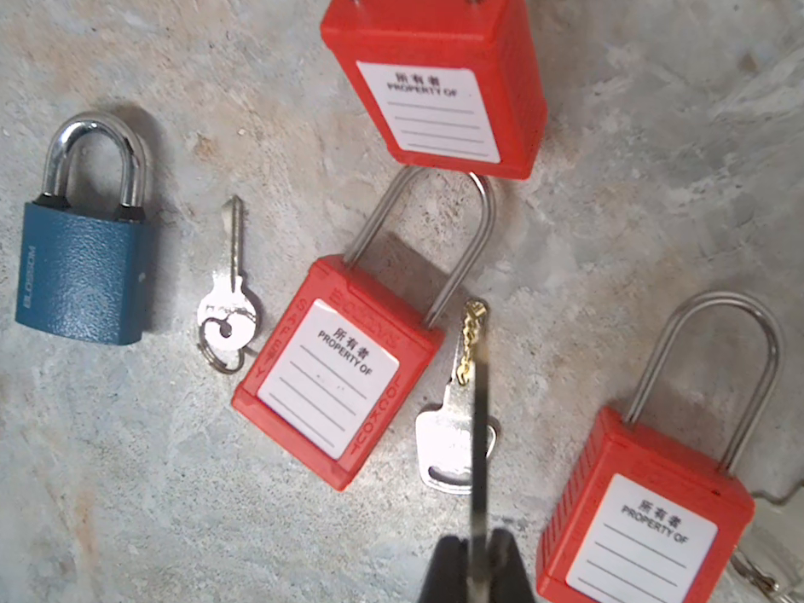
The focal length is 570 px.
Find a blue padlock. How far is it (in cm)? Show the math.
Location: (83, 256)
Endpoints: (23, 221), (148, 231)
Apparent size = √((148 - 23)² + (231 - 221)²) = 125 px
Real size ≈ 3.7 cm
Depth = focal length × real size / apparent size = 570 × 3.7 / 125 = 16.9 cm
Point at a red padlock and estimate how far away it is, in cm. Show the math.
Location: (350, 348)
Endpoints: (310, 269), (437, 351)
Apparent size = √((437 - 310)² + (351 - 269)²) = 151 px
Real size ≈ 3.8 cm
Depth = focal length × real size / apparent size = 570 × 3.8 / 151 = 14.3 cm
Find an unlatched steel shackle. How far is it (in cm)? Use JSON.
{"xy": [720, 298], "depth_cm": 14.5}
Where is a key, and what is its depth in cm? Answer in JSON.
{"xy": [226, 316], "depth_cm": 17.5}
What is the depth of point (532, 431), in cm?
16.5
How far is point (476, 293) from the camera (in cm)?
16.5
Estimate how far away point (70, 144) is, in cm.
17.1
